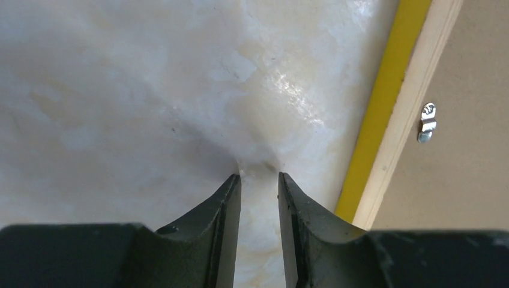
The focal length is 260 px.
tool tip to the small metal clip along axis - 2.5 centimeters
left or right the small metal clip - Right
